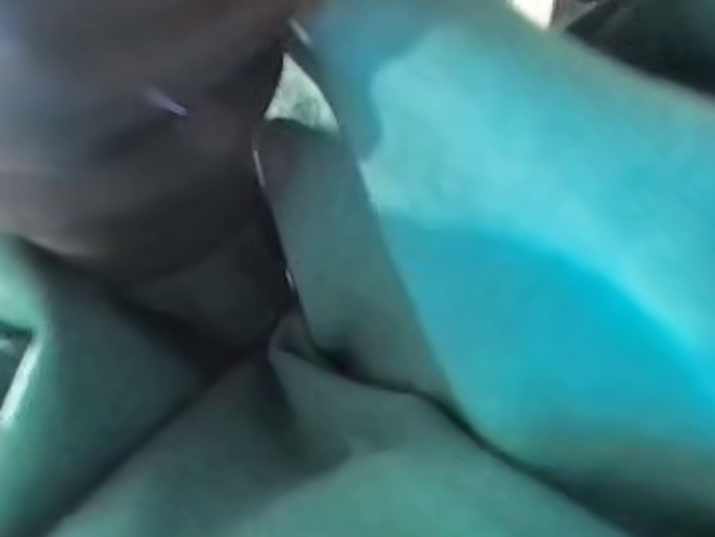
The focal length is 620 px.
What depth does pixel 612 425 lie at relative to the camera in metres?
0.052

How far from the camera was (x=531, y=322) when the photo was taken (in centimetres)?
5.4

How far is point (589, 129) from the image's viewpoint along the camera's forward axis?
0.051 meters

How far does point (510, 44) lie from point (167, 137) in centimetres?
3.5

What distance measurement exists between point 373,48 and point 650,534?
5.1cm

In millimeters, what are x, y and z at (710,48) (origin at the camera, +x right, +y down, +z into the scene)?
(35, -22, 59)

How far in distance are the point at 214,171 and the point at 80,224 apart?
1.5 cm

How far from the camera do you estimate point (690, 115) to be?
5.1 centimetres

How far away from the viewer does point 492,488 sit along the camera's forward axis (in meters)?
0.054

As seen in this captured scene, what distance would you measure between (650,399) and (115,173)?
0.055 m

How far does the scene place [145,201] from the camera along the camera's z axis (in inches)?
2.67

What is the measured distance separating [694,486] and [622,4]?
2.06 inches

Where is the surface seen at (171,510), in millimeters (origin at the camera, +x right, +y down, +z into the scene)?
(-18, 23, 62)

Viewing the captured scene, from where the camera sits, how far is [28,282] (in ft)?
0.231

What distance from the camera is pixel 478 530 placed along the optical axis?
0.051 meters

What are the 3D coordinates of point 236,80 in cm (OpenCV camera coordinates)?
(-1.2, -1.9, 6.5)

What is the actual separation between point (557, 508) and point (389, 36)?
4.5 centimetres

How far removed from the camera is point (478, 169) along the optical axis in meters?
0.055
